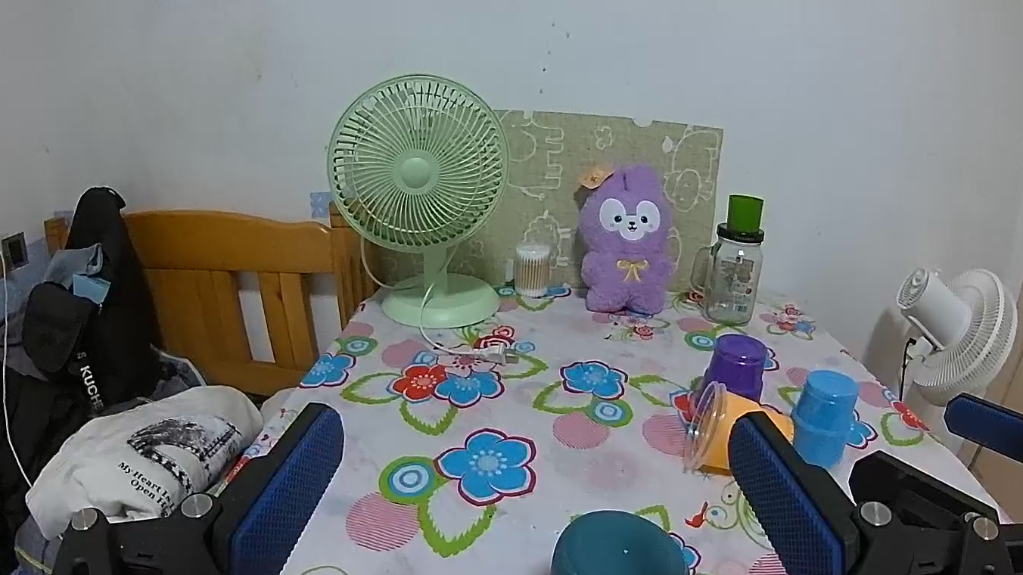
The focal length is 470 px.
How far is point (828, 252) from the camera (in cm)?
76.6
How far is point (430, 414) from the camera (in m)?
0.43
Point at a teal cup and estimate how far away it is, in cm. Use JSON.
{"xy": [618, 573], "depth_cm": 16.0}
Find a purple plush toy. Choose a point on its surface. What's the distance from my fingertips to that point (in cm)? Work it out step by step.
Where the fingertips would meet: at (531, 395), depth ≈ 13.1 cm
Purple plush toy: at (626, 215), depth ≈ 67.3 cm
Ahead = object depth − fingertip depth = 67.3 − 13.1 = 54.2 cm
Right of the fingertips ≈ 13.9 cm
Down from the fingertips ≈ -12.2 cm
Distance = √(ahead² + right² + down²) = √(54.2² + 13.9² + (-12.2)²) = 57.3 cm
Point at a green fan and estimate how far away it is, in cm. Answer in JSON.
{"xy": [416, 156], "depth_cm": 50.2}
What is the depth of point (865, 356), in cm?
83.9
